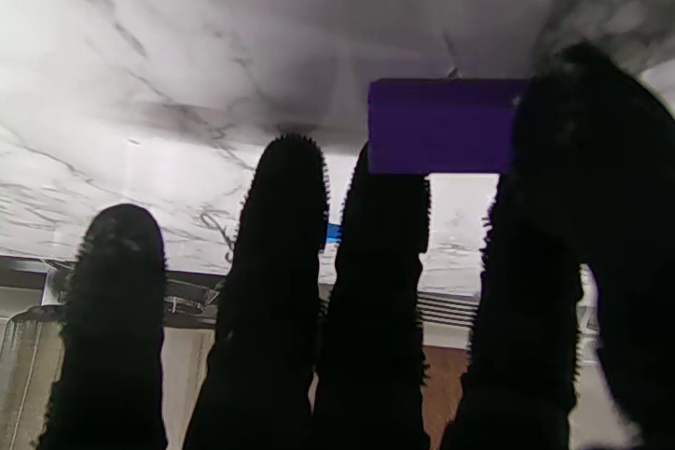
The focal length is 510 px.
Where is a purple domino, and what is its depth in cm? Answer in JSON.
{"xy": [438, 125], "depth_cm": 9.3}
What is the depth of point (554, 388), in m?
0.108
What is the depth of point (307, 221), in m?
0.113
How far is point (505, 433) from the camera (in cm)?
10.3
